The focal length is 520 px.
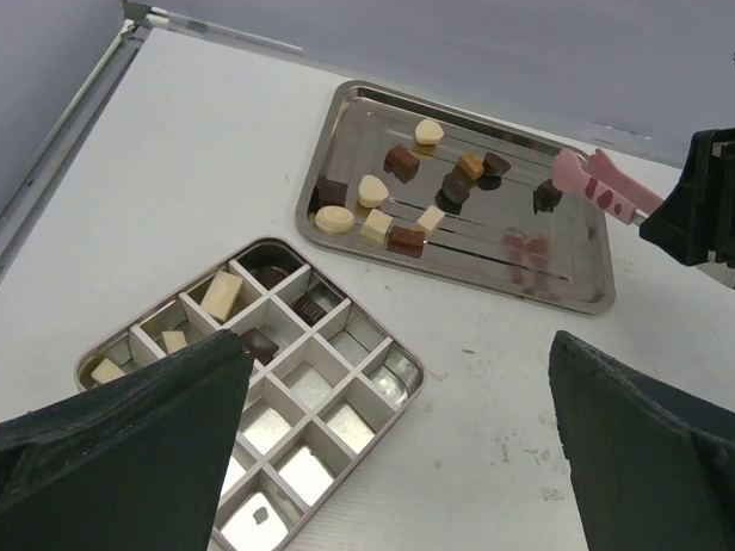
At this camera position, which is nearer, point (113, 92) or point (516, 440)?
point (516, 440)

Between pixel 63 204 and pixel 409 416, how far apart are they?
1.177 feet

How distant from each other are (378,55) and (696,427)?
0.673m

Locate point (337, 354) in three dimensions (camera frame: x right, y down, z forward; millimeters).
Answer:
(-22, 60, 392)

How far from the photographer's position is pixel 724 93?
0.646m

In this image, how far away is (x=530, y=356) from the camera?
486 mm

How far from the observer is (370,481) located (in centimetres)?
39.7

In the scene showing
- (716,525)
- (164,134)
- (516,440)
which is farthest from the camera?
(164,134)

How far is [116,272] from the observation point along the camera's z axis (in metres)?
0.454

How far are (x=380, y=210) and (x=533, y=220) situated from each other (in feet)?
0.607

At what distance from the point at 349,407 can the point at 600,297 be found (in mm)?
303

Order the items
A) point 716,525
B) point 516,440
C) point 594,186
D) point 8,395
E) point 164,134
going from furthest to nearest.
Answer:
point 164,134
point 594,186
point 516,440
point 8,395
point 716,525

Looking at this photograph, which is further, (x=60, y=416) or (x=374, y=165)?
(x=374, y=165)

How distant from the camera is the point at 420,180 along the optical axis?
0.588 m

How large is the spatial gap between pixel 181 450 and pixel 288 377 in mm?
315

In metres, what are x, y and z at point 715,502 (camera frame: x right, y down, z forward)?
(0.045, 0.030, 0.063)

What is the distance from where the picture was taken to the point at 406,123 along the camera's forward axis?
63.3 centimetres

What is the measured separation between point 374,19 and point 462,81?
0.462 ft

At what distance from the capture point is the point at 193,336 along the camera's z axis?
40.5 cm

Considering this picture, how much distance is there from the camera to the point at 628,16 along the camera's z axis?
0.588 m

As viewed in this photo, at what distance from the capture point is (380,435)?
0.375 meters

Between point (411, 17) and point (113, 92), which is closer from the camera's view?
point (113, 92)

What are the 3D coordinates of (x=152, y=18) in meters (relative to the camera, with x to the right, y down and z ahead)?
(-0.261, -0.314, 0.653)
